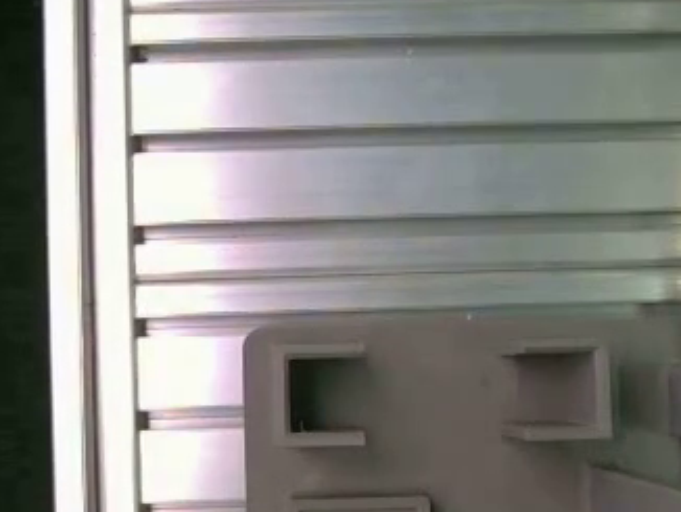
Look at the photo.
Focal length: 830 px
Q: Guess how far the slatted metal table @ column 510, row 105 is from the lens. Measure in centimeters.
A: roughly 37.4 cm
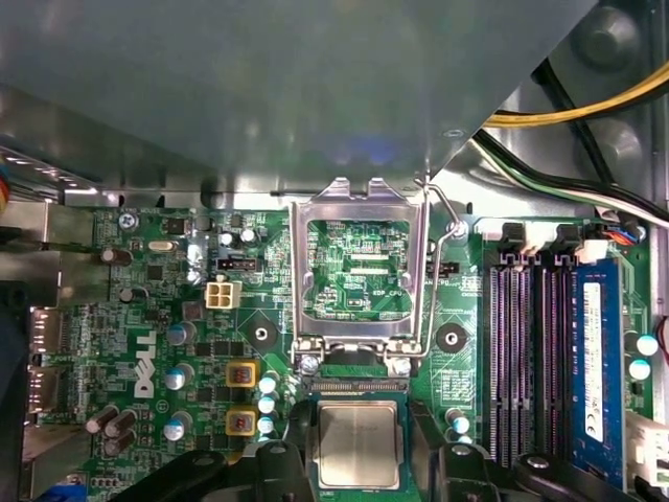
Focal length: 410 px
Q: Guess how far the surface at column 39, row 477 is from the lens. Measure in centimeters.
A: roughly 13.1 cm
